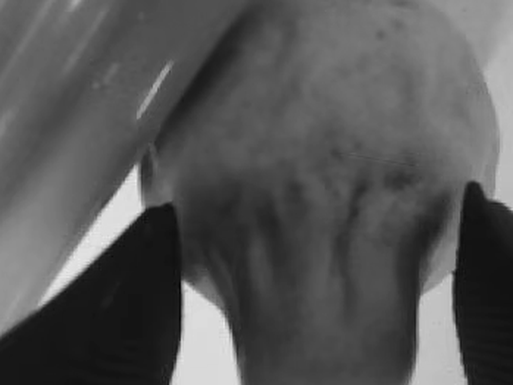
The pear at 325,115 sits 11.8 cm from the camera.
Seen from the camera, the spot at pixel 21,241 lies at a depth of 12.6 cm.
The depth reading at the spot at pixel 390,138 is 11.8 cm.
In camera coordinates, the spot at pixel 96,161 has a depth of 11.9 cm.
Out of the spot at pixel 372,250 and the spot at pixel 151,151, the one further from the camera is the spot at pixel 151,151.
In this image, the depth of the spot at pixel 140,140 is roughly 11.9 cm.
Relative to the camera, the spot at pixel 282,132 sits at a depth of 11.7 cm.
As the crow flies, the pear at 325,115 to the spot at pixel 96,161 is 3.7 cm.
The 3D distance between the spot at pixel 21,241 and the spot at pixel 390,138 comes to 6.3 cm.
